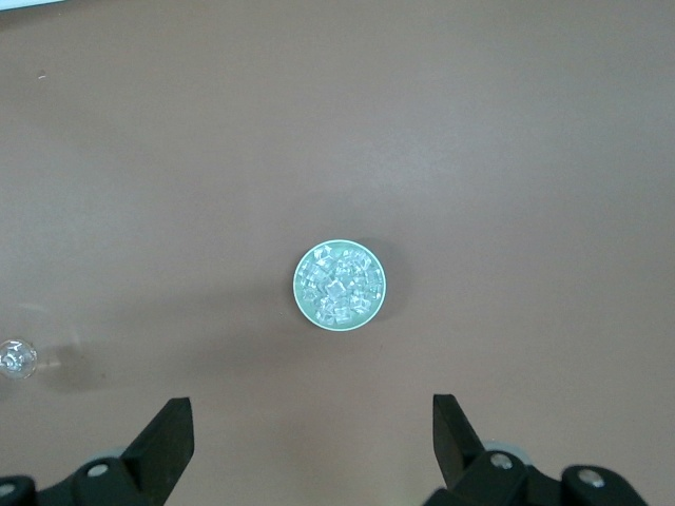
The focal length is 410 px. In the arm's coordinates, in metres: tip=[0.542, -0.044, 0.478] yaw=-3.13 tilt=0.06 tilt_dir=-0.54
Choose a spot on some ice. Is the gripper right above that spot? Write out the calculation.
Ice: pixel (338, 285)
Where the gripper would land: (345, 269)
Error right in the picture ≈ -0.011 m
Error up in the picture ≈ -0.024 m
Picture right, in the arm's axes = (cos(yaw), sin(yaw)) = (cos(-3.13), sin(-3.13)) = (-1.000, -0.012)
Picture up, in the arm's axes = (-sin(yaw), cos(yaw)) = (0.012, -1.000)
Move = error right × picture right + error up × picture up = -0.011 × (-1.000, -0.012) + (-0.024) × (0.012, -1.000) = (0.011, 0.024) m
Goal = tip + move = (0.542, -0.044) + (0.011, 0.024) = (0.553, -0.020) m
Length of the move = √(0.011² + 0.024²) = 0.026 m
Lined up (within 0.02 m)? 0.026 ≥ 0.02, so no
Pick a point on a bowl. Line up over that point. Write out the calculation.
Bowl: pixel (301, 300)
Where the gripper would land: (345, 269)
Error right in the picture ≈ -0.066 m
Error up in the picture ≈ -0.045 m
Picture right, in the arm's axes = (cos(yaw), sin(yaw)) = (cos(-3.13), sin(-3.13)) = (-1.000, -0.012)
Picture up, in the arm's axes = (-sin(yaw), cos(yaw)) = (0.012, -1.000)
Move = error right × picture right + error up × picture up = -0.066 × (-1.000, -0.012) + (-0.045) × (0.012, -1.000) = (0.065, 0.046) m
Goal = tip + move = (0.542, -0.044) + (0.065, 0.046) = (0.607, 0.002) m
Length of the move = √(0.065² + 0.046²) = 0.080 m
Lined up to begin with (within 0.02 m)? 0.080 ≥ 0.02, so no
